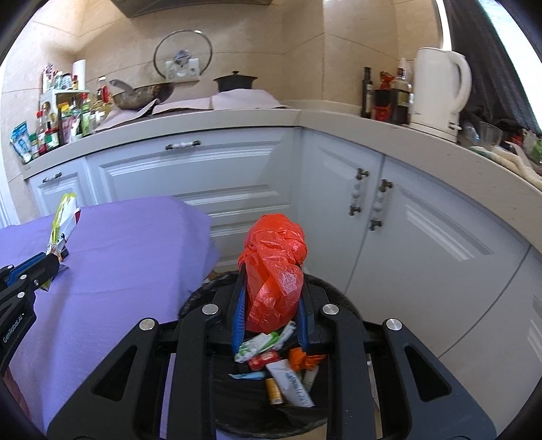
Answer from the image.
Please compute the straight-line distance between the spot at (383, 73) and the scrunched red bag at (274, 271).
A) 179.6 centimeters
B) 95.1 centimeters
B) 95.1 centimeters
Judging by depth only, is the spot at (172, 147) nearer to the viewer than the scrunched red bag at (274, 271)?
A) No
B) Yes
A) No
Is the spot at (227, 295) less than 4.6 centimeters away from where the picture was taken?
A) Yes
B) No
B) No
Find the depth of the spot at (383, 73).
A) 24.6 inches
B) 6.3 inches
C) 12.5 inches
A) 24.6 inches
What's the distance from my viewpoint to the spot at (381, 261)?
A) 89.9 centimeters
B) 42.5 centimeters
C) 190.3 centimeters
B) 42.5 centimeters
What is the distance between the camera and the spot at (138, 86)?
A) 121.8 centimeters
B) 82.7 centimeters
B) 82.7 centimeters
